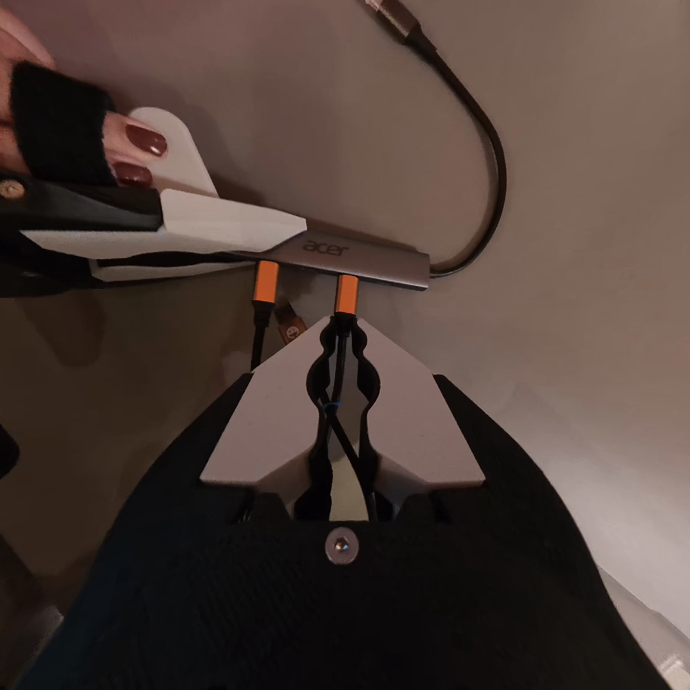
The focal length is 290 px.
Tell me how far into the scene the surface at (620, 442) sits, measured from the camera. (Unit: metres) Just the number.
0.189

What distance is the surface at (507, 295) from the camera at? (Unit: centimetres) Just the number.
17.8

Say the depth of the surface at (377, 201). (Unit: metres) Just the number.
0.171

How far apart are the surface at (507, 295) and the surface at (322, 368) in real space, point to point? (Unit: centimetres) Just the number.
13.6

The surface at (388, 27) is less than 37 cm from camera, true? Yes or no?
yes

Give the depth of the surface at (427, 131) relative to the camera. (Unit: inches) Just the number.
6.6

